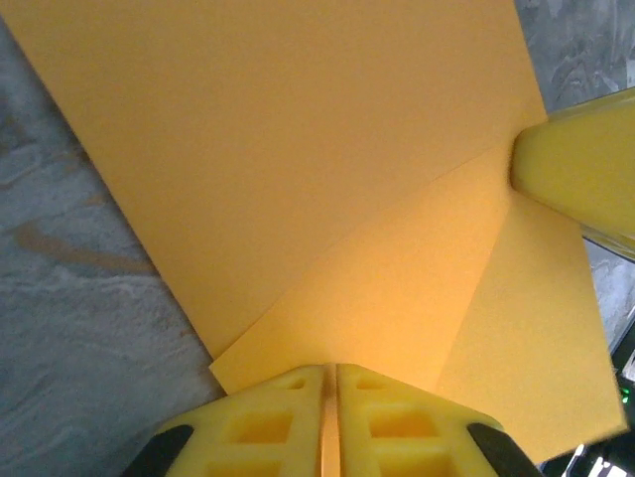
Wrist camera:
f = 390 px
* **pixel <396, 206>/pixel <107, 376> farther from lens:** pixel <396, 206>
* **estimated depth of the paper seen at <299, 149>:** 0.074 metres
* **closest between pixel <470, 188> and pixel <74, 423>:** pixel <74, 423>
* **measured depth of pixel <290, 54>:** 0.070 metres
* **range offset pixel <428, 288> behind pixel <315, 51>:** 0.022 metres
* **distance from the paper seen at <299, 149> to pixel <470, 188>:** 0.045 metres
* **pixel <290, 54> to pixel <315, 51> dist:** 0.006 metres
